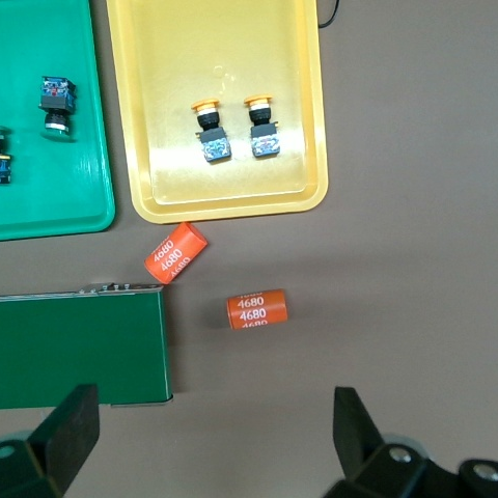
Compute the distance between the fingertips and the yellow tray @ (223, 201). No need to be exact. Reply in plain English.

Measured from the fingertips, the yellow tray @ (223, 201) is 42 centimetres away.

